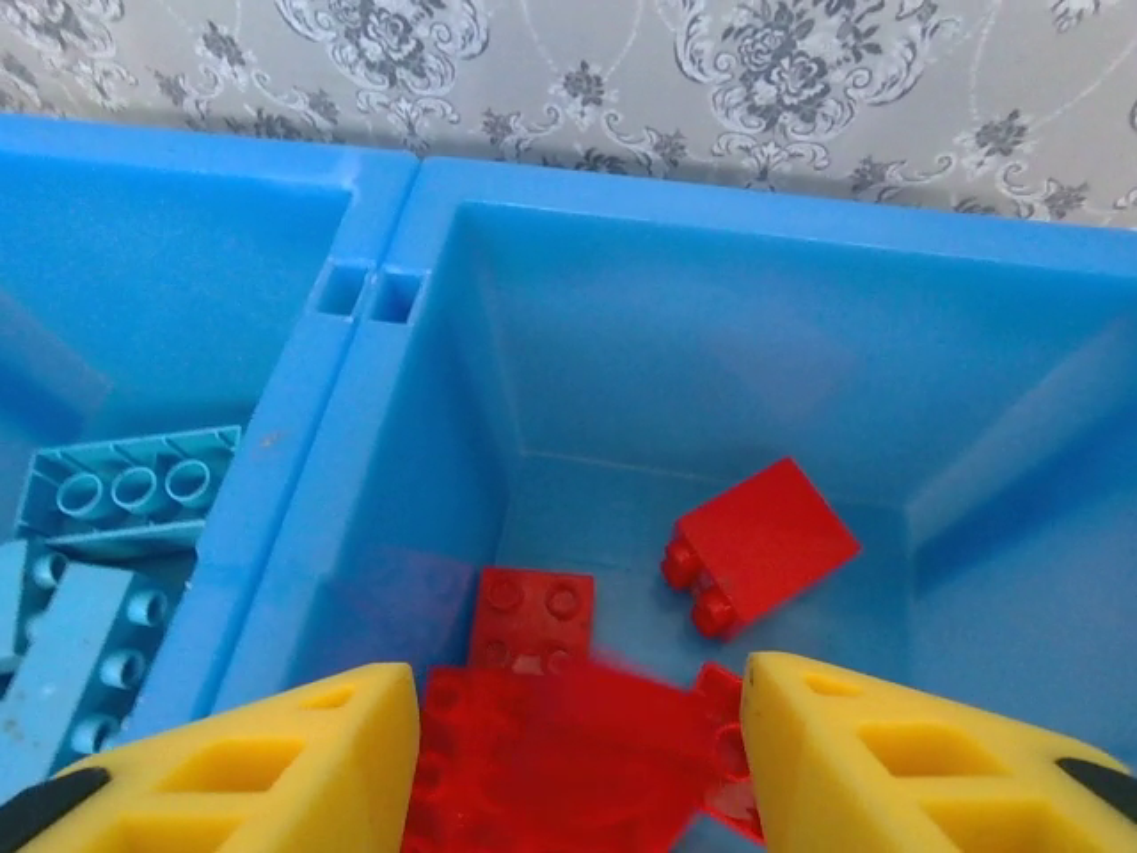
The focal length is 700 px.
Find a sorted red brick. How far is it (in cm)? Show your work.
Pixel: (761, 539)
Edges: (685, 589), (827, 501)
Size in the image = √((827 - 685)² + (589 - 501)²) = 167 px
Physical size ≈ 4.7 cm
Depth = focal length · physical size / size in the image = 700 · 4.7 / 167 = 19.7 cm
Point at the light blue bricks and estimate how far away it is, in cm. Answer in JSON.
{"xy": [125, 484], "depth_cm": 20.7}
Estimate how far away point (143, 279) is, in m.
0.178
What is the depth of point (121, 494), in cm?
20.6
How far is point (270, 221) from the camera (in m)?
0.150
